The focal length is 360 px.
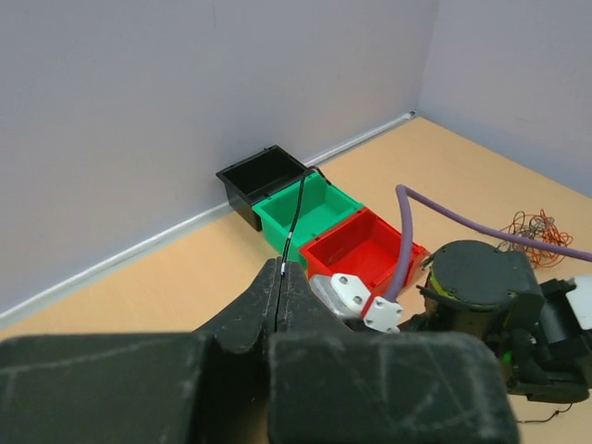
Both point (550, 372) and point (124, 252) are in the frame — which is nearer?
point (550, 372)

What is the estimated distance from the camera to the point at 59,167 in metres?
0.498

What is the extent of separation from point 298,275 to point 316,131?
69.6 centimetres

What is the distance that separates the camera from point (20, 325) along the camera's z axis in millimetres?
544

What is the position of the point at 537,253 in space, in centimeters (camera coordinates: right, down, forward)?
(40.4, 4.5, 60.5)

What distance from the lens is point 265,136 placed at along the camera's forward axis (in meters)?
0.697

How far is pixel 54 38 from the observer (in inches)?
16.32

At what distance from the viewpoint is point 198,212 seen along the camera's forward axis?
0.699 meters

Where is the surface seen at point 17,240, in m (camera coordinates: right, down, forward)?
(-0.407, 0.020, 0.518)

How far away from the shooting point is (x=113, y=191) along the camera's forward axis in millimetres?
568

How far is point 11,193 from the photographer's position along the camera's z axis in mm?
479

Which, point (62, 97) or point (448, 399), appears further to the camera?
point (62, 97)

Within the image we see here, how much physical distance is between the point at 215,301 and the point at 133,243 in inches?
8.12

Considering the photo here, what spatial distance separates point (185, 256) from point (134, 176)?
157mm

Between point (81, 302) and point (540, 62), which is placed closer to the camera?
point (81, 302)

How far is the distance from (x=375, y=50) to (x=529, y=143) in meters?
0.386

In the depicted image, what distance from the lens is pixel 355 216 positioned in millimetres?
575

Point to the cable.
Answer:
(298, 209)
